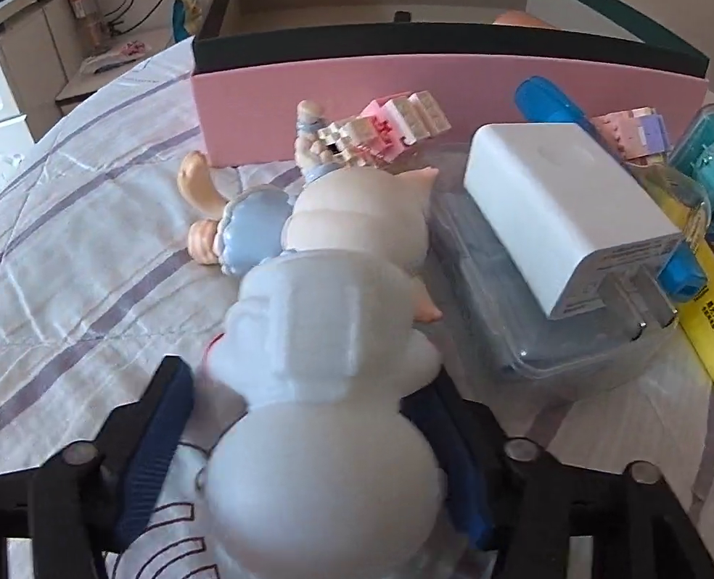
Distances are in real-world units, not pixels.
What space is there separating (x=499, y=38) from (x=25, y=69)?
1.040 m

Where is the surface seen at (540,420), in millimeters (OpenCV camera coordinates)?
(50, 36, 111)

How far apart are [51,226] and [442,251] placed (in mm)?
154

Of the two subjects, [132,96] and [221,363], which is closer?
[221,363]

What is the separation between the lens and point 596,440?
106 mm

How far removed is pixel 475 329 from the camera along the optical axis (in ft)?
0.391

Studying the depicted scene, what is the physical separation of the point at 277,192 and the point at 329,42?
0.068 metres

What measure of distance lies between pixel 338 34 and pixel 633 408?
0.163m

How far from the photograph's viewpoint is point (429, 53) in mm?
159

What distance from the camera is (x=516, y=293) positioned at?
106 millimetres

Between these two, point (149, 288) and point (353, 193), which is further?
point (149, 288)

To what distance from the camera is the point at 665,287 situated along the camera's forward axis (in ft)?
0.322

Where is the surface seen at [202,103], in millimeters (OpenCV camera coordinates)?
(-60, -74, 159)

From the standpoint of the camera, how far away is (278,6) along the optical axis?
1.038 feet

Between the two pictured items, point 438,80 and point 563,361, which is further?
point 438,80

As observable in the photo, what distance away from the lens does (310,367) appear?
7.8cm

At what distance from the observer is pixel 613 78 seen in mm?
174
